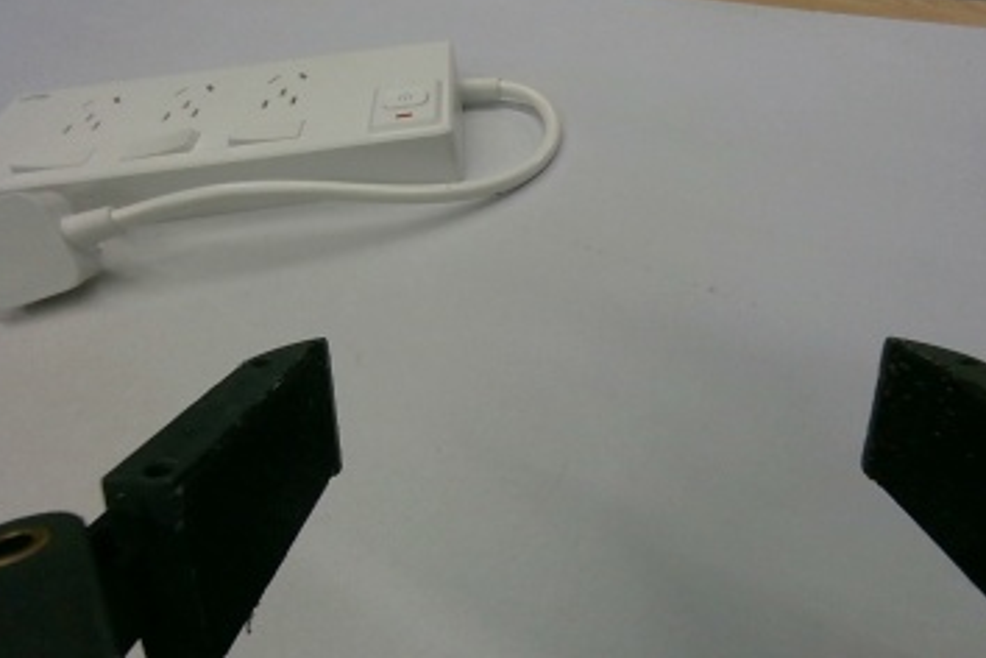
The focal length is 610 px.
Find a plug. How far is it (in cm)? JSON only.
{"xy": [18, 260], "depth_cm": 21.2}
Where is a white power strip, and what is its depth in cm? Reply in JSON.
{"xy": [101, 160], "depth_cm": 24.3}
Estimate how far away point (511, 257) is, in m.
0.221
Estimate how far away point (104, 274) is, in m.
0.233
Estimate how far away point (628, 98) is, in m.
0.291
